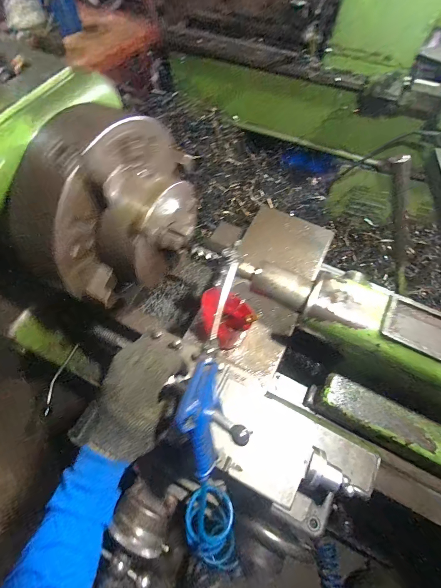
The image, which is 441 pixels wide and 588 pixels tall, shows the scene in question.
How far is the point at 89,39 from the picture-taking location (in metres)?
1.55

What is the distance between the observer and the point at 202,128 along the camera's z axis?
1.36 metres

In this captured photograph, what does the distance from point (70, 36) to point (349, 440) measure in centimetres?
215.7

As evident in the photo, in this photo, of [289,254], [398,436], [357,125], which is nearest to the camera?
[398,436]

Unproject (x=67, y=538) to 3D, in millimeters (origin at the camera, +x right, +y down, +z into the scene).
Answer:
(-158, 254, 304)

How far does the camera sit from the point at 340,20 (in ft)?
3.45

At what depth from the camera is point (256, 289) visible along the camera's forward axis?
0.57 meters

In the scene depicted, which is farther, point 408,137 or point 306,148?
point 306,148

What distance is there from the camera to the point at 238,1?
135.0 centimetres

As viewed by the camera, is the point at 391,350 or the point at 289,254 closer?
the point at 391,350

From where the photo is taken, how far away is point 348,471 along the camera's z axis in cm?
60.2

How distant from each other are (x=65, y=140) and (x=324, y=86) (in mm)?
1178

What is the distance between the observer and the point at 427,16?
0.89 meters

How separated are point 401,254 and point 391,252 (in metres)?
0.04

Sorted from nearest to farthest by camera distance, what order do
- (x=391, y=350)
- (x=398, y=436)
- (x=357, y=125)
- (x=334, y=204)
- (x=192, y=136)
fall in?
(x=391, y=350), (x=398, y=436), (x=357, y=125), (x=192, y=136), (x=334, y=204)

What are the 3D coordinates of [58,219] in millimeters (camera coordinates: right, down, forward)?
(-255, -117, 460)

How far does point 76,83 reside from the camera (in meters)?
0.62

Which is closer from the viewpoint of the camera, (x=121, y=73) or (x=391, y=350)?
(x=391, y=350)

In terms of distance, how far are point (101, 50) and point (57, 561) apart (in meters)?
2.04

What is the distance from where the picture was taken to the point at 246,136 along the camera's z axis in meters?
1.52

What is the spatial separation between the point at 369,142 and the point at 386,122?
0.346 feet

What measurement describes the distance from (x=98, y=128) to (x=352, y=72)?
1.11 metres

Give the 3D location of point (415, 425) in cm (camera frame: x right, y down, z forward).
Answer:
(39.6, 26.6, 59.3)
